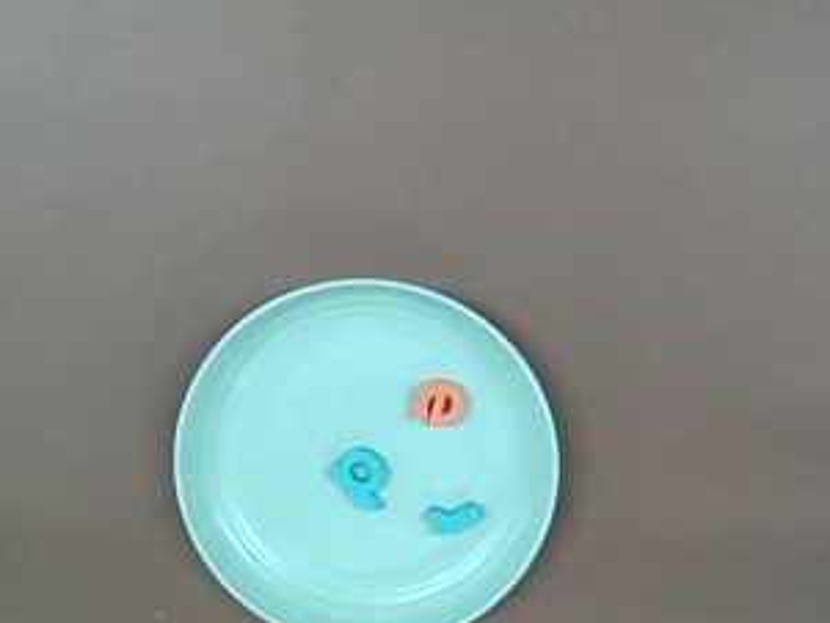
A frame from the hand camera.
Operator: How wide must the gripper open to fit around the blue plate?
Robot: 0.198 m
